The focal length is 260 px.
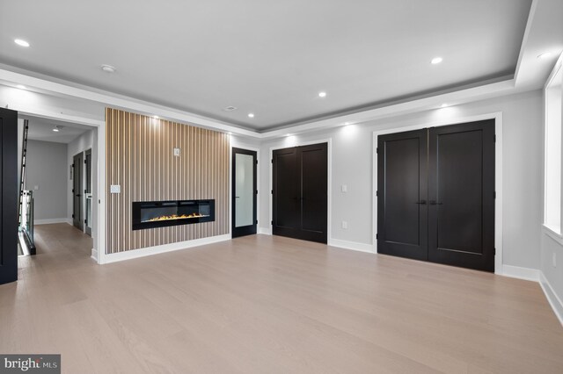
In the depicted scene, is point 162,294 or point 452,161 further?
point 452,161

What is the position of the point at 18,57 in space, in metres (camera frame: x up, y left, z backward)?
(1.49, 3.01, -2.99)

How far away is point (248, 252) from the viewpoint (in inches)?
190

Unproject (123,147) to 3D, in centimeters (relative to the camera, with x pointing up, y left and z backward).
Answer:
(65, 264, -436)

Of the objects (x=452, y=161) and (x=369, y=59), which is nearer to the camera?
(x=369, y=59)

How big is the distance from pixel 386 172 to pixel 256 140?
11.1 feet

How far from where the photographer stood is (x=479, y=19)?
229 cm

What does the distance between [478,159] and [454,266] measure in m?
1.65

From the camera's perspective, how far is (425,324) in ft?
7.50

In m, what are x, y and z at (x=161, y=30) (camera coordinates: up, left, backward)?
(1.47, 1.13, -2.45)

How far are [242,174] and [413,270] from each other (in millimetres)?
4199

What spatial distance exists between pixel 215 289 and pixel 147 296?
72cm

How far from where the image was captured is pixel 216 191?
5.78 meters

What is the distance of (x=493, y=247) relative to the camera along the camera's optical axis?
365 cm

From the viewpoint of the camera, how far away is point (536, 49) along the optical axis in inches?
94.8

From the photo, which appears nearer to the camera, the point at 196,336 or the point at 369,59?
the point at 196,336

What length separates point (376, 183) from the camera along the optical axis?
4793mm

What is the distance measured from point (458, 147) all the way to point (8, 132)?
6105 mm

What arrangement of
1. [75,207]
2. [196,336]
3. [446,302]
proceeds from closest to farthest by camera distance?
[196,336] < [446,302] < [75,207]

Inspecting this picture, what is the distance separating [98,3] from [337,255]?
4.45 metres

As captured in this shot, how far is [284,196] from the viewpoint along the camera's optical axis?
20.8ft

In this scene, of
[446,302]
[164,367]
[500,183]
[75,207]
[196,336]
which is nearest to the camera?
[164,367]

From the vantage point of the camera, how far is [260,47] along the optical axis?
2766 mm
